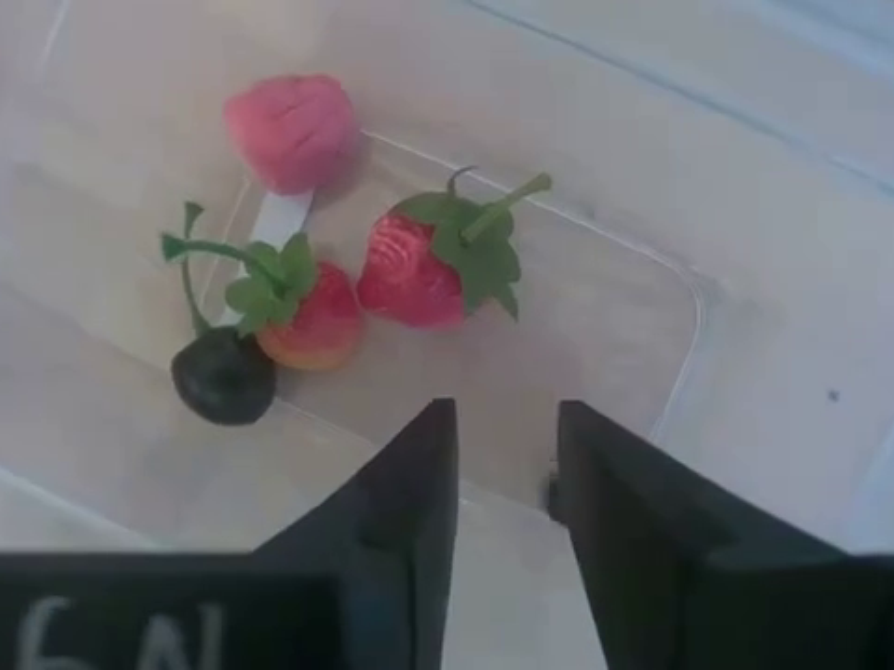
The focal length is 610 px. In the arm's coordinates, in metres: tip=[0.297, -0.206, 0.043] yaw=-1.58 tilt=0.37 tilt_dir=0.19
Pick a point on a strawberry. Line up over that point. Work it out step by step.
Strawberry: pixel (442, 257)
Where the gripper would land: (513, 405)
Error right in the picture: about -0.016 m
Error up in the picture: about 0.036 m
Picture right, in the arm's axes = (cos(yaw), sin(yaw)) = (cos(-1.58), sin(-1.58)) = (-0.009, -1.000)
Picture up, in the arm's axes = (-sin(yaw), cos(yaw)) = (1.000, -0.009)
Move = error right * picture right + error up * picture up = -0.016 * (-0.009, -1.000) + 0.036 * (1.000, -0.009) = (0.036, 0.016) m
New position = tip + move = (0.297, -0.206) + (0.036, 0.016) = (0.333, -0.190) m
Length of the move = sqrt(0.036^2 + 0.016^2) = 0.039 m
Lined up already (within 0.02 m)? 0.039 >= 0.02, so no
